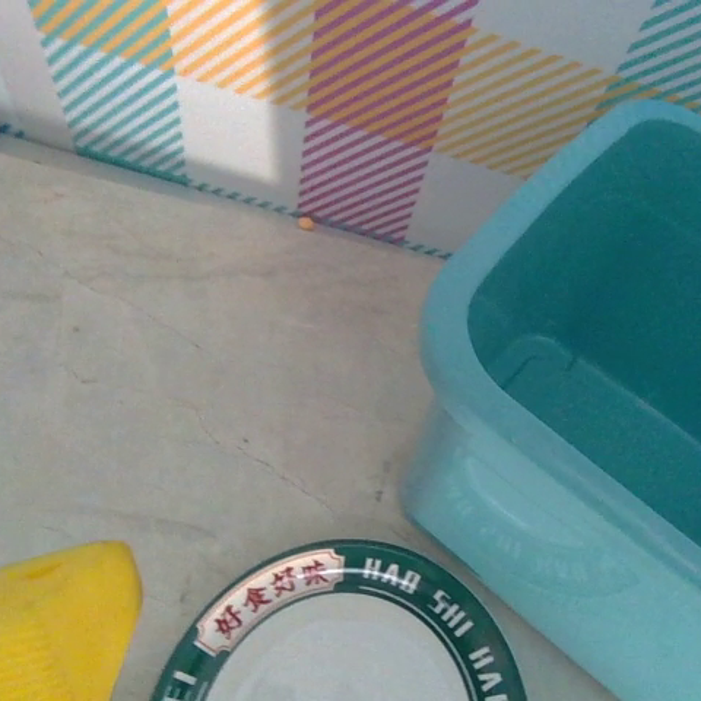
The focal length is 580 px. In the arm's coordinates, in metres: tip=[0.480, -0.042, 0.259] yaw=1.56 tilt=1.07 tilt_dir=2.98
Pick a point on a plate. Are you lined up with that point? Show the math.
Plate: pixel (338, 619)
Where the gripper would land if it went straight down: (297, 683)
Offset right in the picture ≈ 0.018 m
Offset up in the picture ≈ 0.029 m
Picture right, in the arm's axes = (cos(yaw), sin(yaw)) = (cos(1.56), sin(1.56)) = (0.011, 1.000)
Picture up, in the arm's axes = (-sin(yaw), cos(yaw)) = (-1.000, 0.011)
Move = offset right · picture right + offset up · picture up = 0.018 · (0.011, 1.000) + 0.029 · (-1.000, 0.011) = (-0.029, 0.018) m
New position = tip + move = (0.480, -0.042) + (-0.029, 0.018) = (0.451, -0.024) m
Length of the move = √((-0.029)² + 0.018²) = 0.034 m
Lined up (within 0.02 m)? 0.034 ≥ 0.02, so no
